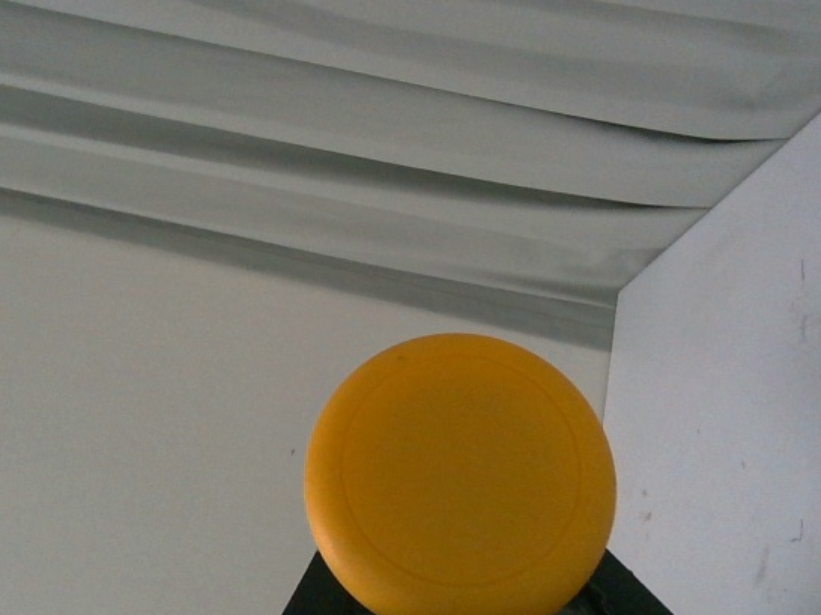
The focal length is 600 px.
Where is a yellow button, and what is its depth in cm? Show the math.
Pixel: (459, 472)
Opposite edges: (305, 486), (614, 486)
Size in pixels = 614 - 305 = 309 px
Physical size ≈ 3.7 cm
Distance from the camera = focal length · physical size / size in pixels = 600 · 3.7 / 309 = 7.2 cm
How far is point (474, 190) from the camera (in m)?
0.639
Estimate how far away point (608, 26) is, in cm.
41.9
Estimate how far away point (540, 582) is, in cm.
6.7
